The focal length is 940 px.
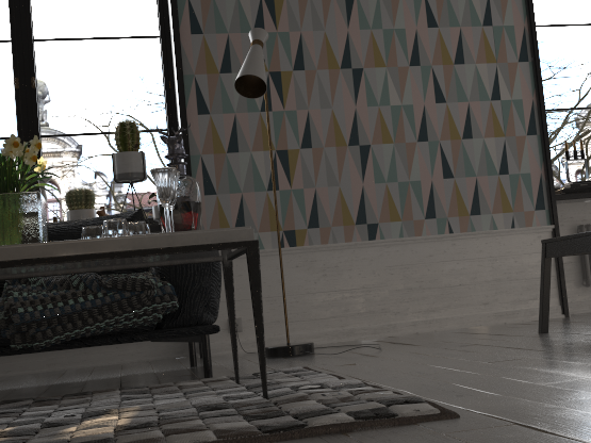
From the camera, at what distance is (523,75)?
6.08 meters

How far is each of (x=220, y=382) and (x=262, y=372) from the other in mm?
780

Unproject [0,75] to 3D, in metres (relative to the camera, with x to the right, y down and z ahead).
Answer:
(-10.96, -5.46, 35.87)

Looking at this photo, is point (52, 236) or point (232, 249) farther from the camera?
point (52, 236)

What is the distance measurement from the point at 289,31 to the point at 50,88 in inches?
1256

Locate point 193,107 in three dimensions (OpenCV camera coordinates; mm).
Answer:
(-609, -685, 5685)

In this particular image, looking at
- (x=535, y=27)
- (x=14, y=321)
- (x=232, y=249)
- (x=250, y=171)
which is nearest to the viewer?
(x=232, y=249)

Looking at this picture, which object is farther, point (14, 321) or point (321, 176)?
point (321, 176)

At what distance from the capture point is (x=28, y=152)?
2894 millimetres

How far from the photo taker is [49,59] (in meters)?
36.2

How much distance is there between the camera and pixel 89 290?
152 inches

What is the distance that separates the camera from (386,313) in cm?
576

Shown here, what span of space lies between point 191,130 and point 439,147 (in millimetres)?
1556

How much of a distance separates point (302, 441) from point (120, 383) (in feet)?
8.01

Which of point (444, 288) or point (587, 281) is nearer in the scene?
point (444, 288)

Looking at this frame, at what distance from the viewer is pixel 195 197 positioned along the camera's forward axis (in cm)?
319

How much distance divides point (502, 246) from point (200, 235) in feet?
11.9

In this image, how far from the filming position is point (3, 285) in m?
4.30

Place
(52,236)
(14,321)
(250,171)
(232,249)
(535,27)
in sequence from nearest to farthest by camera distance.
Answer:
(232,249) → (14,321) → (52,236) → (250,171) → (535,27)

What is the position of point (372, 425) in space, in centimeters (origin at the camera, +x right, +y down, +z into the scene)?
(16, 44, 201)

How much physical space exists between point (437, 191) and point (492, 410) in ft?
12.8

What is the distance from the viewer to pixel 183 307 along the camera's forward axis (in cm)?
392

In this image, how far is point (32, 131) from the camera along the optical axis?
571 centimetres
